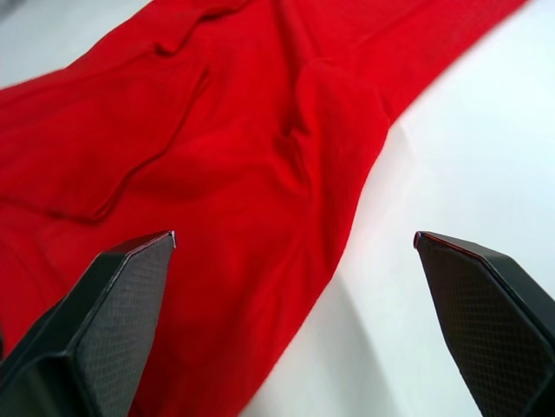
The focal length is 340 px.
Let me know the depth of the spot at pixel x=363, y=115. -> 19.1 centimetres
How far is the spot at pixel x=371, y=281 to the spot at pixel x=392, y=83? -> 13.1 centimetres
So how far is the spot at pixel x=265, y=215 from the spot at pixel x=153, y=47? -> 17.3 centimetres
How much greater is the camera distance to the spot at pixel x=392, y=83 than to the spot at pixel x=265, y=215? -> 4.7 centimetres
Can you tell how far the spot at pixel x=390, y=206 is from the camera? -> 17.0 centimetres
